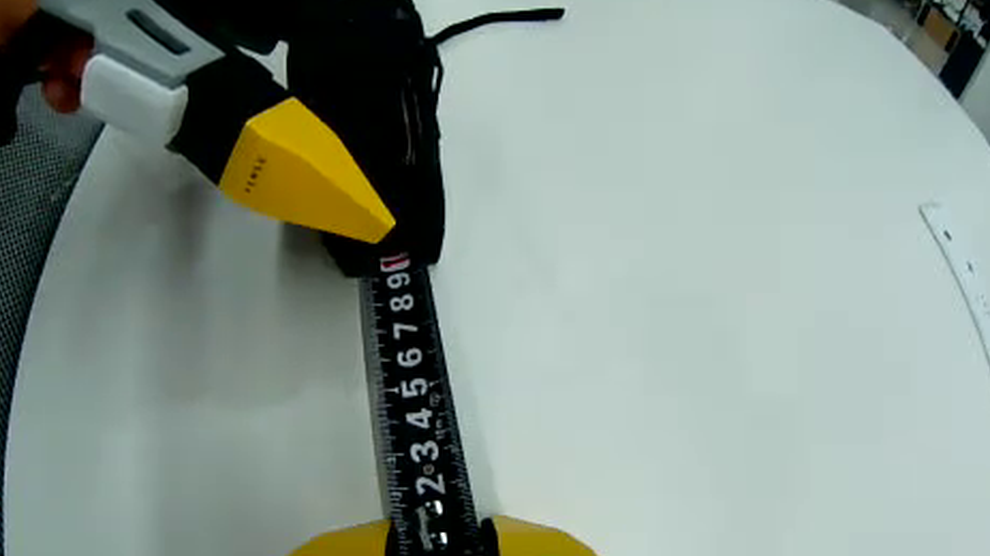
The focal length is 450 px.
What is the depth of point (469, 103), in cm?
21.4
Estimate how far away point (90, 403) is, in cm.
14.4
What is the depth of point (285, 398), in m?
0.145
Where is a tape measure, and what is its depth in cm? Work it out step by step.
Position in the image: (422, 462)
Edges: (373, 418), (452, 402)
Apparent size = √((452 − 373)² + (418 − 402)²) = 81 px
Actual size ≈ 2.3 cm
Depth = focal length × actual size ÷ apparent size = 450 × 2.3 ÷ 81 = 12.8 cm
